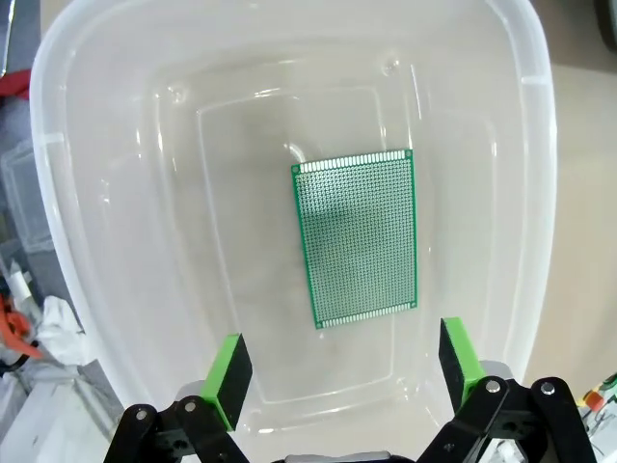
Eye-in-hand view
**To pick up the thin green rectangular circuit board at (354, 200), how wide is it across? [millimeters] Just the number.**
81

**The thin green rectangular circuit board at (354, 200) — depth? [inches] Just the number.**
9.0

